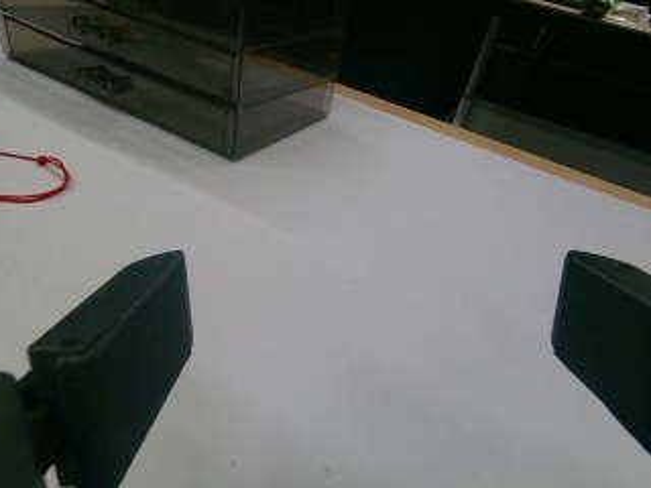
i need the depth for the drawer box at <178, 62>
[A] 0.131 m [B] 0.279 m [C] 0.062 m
[B] 0.279 m
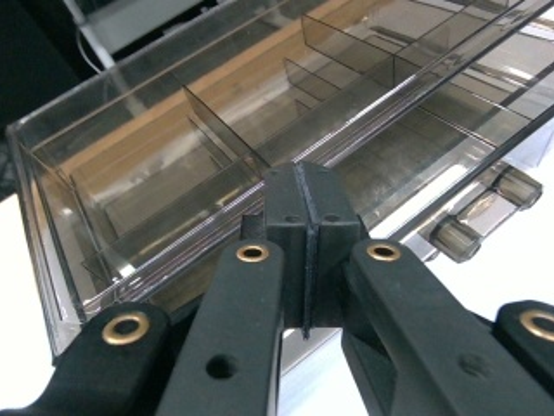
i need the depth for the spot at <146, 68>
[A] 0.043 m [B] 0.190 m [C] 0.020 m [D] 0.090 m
[B] 0.190 m
